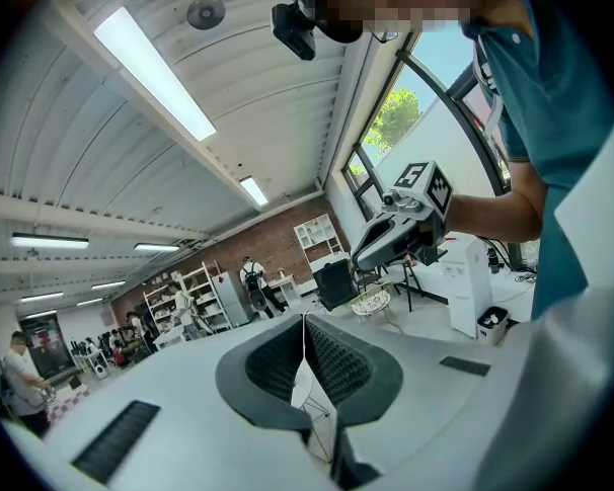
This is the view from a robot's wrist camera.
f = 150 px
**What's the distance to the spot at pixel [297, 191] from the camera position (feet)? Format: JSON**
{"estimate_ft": 16.6}

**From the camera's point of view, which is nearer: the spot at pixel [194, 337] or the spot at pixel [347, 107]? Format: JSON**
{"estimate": "spot at pixel [347, 107]"}

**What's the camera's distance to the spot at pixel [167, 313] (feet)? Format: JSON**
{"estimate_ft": 13.9}

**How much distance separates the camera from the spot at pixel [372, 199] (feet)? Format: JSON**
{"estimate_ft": 11.3}

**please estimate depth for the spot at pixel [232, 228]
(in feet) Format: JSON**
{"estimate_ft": 15.4}

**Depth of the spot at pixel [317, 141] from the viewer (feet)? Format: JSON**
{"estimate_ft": 9.2}

